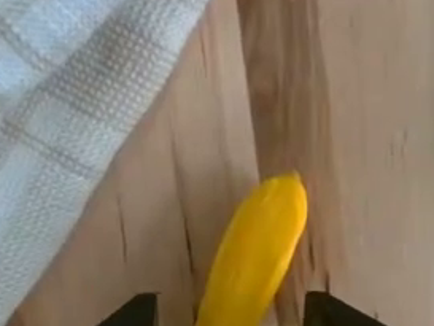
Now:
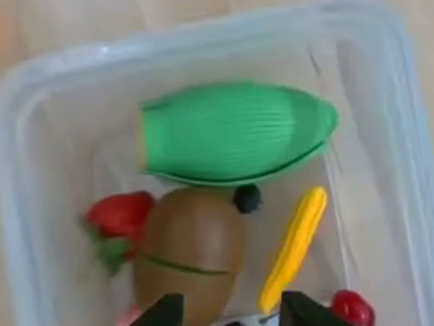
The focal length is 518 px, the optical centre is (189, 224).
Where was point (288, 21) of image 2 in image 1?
out of view
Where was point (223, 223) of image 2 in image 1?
out of view
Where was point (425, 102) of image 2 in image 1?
out of view
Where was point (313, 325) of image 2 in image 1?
on the gripper
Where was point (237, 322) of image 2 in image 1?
out of view
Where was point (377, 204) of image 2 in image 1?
out of view
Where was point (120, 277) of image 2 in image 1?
out of view
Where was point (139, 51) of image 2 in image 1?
out of view
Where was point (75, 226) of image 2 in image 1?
out of view
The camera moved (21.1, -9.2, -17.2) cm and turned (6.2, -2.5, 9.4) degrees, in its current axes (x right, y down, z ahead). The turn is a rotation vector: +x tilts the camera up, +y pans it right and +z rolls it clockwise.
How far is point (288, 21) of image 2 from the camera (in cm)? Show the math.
In image 1: out of view, so can't triangulate
Estimated depth ≈ 25.8 cm
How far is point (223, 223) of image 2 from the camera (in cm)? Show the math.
In image 1: out of view, so can't triangulate
Estimated depth ≈ 21.7 cm
